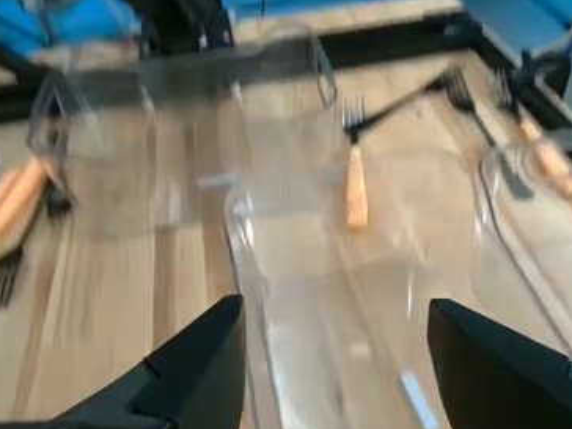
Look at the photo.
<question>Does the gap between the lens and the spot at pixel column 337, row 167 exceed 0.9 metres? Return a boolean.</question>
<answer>False</answer>
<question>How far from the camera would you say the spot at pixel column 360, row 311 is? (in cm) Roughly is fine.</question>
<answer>I'd say 39 centimetres.</answer>
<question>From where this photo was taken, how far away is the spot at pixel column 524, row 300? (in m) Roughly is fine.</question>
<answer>It's 0.38 metres away.</answer>
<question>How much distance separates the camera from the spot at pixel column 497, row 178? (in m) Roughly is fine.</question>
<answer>It's roughly 0.48 metres from the lens.</answer>
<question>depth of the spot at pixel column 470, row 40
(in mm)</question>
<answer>Maybe 656 millimetres.</answer>
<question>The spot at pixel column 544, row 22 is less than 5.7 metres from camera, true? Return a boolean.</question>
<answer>True</answer>
